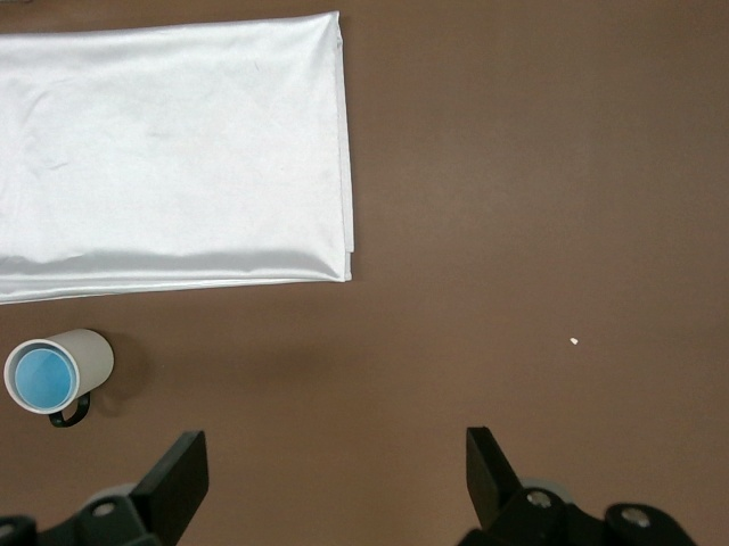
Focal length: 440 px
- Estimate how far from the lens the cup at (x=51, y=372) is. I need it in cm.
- 55.6 centimeters
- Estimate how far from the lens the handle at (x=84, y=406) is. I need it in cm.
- 61.2 centimeters
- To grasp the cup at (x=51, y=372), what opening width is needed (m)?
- 0.097 meters
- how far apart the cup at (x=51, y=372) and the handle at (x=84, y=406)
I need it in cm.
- 8.2 centimeters
